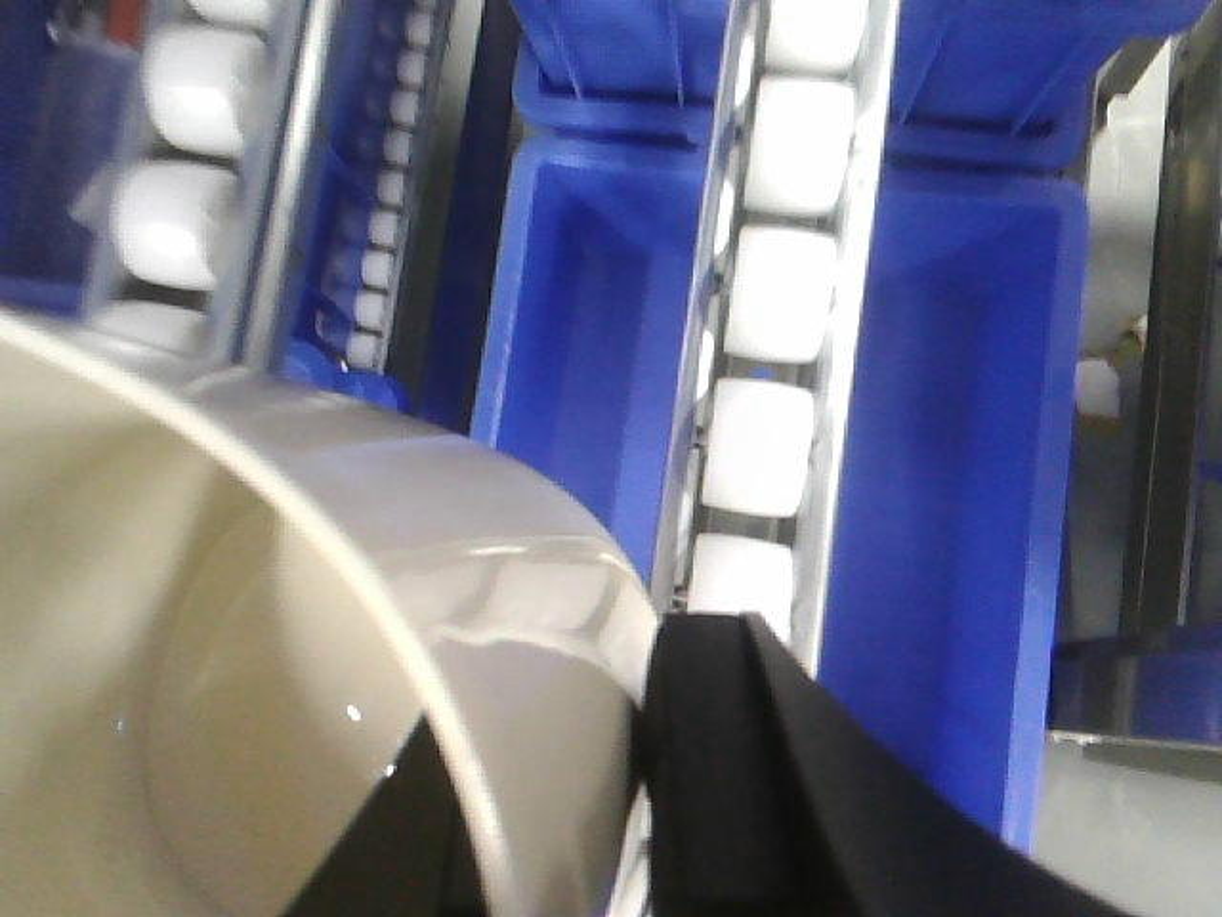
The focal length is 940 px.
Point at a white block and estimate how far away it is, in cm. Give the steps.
Pixel: (760, 430)
Opposite edges: (750, 515), (768, 382)
Span in the image = √((768 − 750)² + (515 − 382)²) = 134 px
True span ≈ 3.2 cm
Distance from the camera = focal length × true span / span in the image = 940 × 3.2 / 134 = 22.4 cm
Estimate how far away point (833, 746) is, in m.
0.085
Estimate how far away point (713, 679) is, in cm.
10.0
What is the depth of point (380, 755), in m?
0.164
